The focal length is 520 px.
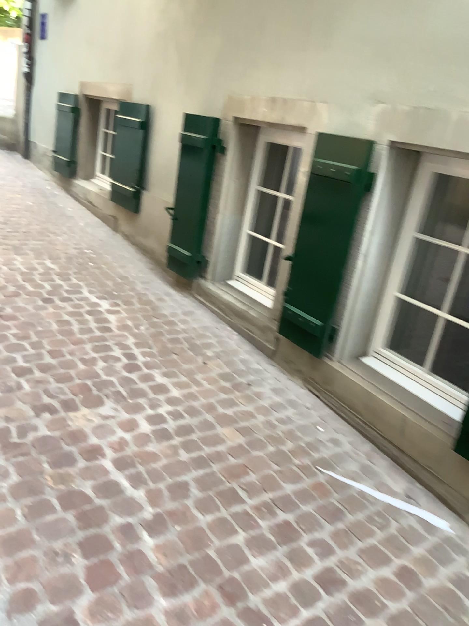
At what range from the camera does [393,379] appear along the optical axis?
2.40m

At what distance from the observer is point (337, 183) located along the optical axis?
240 centimetres

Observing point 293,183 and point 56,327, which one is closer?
point 56,327

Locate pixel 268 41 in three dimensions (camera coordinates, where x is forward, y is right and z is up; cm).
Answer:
(278, 19, 140)

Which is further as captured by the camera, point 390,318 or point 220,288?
point 220,288

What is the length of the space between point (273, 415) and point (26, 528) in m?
1.18

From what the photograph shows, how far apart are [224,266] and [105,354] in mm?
1177

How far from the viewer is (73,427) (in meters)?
2.02

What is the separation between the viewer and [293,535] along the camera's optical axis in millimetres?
1729

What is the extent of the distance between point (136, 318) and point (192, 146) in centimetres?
115

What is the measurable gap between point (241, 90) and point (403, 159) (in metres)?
1.25

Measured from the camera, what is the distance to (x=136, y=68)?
170 inches

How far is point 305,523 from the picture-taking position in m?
1.79

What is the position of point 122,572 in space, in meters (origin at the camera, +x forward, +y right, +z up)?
(1.47, -0.31, -0.75)

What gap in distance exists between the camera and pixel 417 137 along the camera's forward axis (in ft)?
6.87

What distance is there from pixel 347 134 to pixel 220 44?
1.26 m

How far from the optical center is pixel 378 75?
2.26m

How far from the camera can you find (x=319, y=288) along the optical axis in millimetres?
2516

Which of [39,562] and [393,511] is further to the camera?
[393,511]

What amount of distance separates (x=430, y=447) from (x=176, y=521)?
1.06 m

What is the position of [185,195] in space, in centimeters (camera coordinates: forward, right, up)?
(341, -31, 72)

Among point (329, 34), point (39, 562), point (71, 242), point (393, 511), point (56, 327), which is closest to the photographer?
point (39, 562)

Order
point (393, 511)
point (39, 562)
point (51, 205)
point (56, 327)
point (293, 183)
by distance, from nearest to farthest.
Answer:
point (39, 562), point (393, 511), point (56, 327), point (293, 183), point (51, 205)
